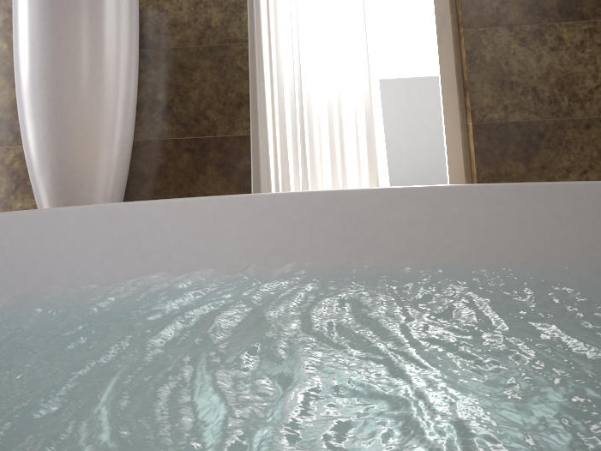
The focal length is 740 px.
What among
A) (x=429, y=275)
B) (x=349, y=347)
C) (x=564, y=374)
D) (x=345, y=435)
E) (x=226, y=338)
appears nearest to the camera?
(x=345, y=435)

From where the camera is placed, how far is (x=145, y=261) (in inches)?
52.9

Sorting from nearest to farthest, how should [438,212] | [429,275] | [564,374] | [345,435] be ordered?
[345,435] → [564,374] → [429,275] → [438,212]

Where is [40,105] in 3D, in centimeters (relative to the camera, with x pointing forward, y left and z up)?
(246, 88, 39)

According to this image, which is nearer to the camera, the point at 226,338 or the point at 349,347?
the point at 349,347

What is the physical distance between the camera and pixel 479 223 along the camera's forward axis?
4.67 ft

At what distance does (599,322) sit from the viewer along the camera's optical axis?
0.94 metres

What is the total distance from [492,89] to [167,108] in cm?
124

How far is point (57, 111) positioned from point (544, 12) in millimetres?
1811

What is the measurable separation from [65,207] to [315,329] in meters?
0.61

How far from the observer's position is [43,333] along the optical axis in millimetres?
955

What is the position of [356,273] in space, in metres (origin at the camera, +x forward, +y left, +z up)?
(1.31, -0.09, -0.08)

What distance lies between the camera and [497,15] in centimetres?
274

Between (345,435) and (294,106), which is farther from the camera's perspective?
(294,106)

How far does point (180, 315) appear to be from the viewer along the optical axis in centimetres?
100

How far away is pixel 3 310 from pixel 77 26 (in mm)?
1575

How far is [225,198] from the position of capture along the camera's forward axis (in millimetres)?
1458

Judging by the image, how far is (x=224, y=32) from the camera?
281 cm

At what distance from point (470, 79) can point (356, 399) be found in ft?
7.42

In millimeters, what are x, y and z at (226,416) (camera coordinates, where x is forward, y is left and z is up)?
(644, 60, -146)

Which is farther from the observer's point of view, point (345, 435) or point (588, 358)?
point (588, 358)

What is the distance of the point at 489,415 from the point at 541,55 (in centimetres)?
238

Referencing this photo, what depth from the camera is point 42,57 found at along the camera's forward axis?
243cm
